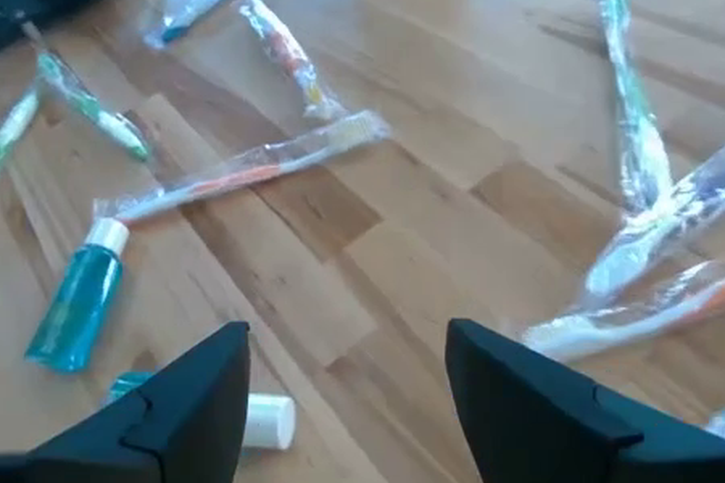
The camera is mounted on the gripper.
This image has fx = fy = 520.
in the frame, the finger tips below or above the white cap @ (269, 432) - Above.
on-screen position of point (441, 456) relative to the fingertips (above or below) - Below.
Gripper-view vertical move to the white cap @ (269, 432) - Down.
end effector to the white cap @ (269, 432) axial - 8.6 cm.
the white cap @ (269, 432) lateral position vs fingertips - Left: 2.6 cm.
